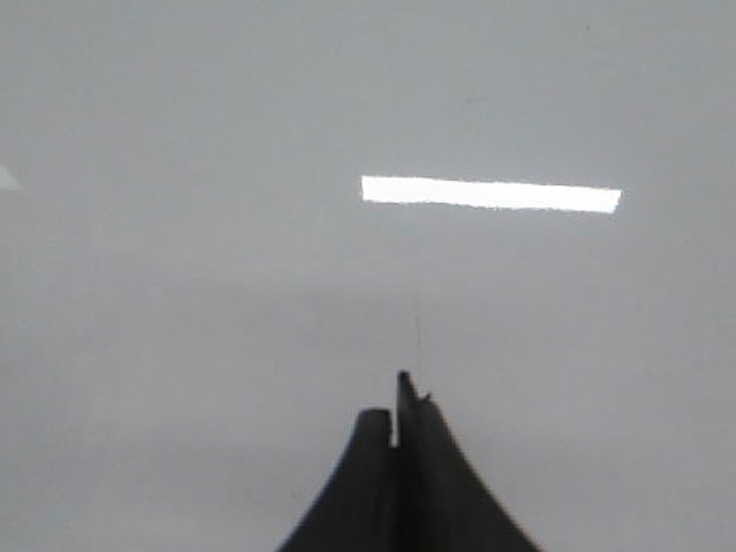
**Question:** How far away from the viewer does the bare board seen at column 130, row 55 sit (inches)?
**Answer:** About 12.5 inches from the camera.

**Question:** Tell me which way, left or right, the TCP should go for the bare board seen at column 130, row 55.
**Answer:** Left, that's it.

